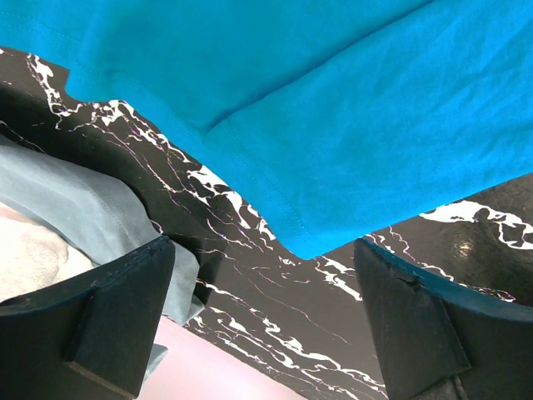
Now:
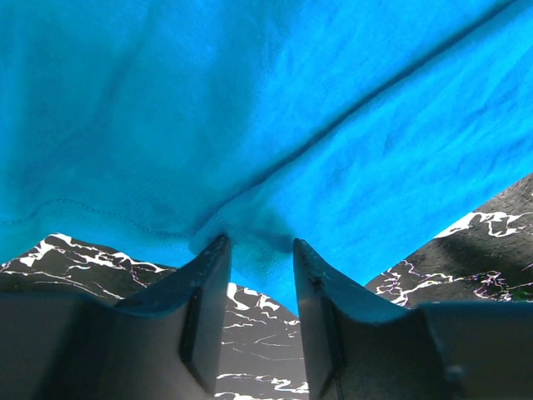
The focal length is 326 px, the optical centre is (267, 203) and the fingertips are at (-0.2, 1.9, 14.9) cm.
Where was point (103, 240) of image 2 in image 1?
[151, 117]
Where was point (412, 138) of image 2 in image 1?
[401, 88]
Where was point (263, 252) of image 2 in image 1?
[257, 167]
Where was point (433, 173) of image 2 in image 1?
[427, 136]
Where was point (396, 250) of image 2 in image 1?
[382, 211]
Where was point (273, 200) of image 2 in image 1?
[272, 117]
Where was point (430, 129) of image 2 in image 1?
[422, 83]
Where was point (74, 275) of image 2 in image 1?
[131, 143]
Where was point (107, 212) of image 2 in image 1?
[156, 93]
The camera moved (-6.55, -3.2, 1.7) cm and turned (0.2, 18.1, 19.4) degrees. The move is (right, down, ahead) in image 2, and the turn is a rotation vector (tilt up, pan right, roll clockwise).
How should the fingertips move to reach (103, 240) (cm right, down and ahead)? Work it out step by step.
In image 1: (151, 117)
Lens distortion: small
Corrected for the turn = (151, 117) rotated by (-0.2, -18.1, -19.4) degrees = (-12, 173)
Shift in x = -12 − 103 = -115 px
Pixels from centre = -12 − 267 = -279 px
Depth = (focal length × move right − pixels from centre × move ahead) / shift = (326 × (-6.55) − (-279) × 1.7) / (-115) = (-2135.3 − (-474.3)) / (-115) = -1661 / (-115) = 14.4 cm
Right of the camera = (x − centre x) × depth / focal length = (103 − 267) × 14.4 / 326 = -7.2 cm
Down from the camera = (y − centre y) × depth / focal length = (240 − 203) × 14.4 / 326 = 1.6 cm
Offset = (right, down, depth) − fingertips = (-7.2, 1.6, 14.4) − (-0.2, 1.9, 14.9) = (-7.0, -0.3, -0.5) cm
If I closed now, would that point be between the fingertips? no
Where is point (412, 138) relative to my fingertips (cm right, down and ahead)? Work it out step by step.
In image 1: (401, 88)
Lens distortion: small
Corrected for the turn = (401, 88) rotated by (-0.2, -18.1, -19.4) degrees = (251, 76)
Shift in x = 251 − 412 = -161 px
Pixels from centre = 251 − 267 = -16 px
Depth = (focal length × move right − pixels from centre × move ahead) / shift = (326 × (-6.55) − (-16) × 1.7) / (-161) = (-2135.3 − (-27.2)) / (-161) = -2108.1 / (-161) = 13.1 cm
Right of the camera = (x − centre x) × depth / focal length = (412 − 267) × 13.1 / 326 = 5.8 cm
Down from the camera = (y − centre y) × depth / focal length = (138 − 203) × 13.1 / 326 = -2.6 cm
Offset = (right, down, depth) − fingertips = (5.8, -2.6, 13.1) − (-0.2, 1.9, 14.9) = (6.0, -4.5, -1.8) cm
If I closed now, would that point be between the fingertips? no
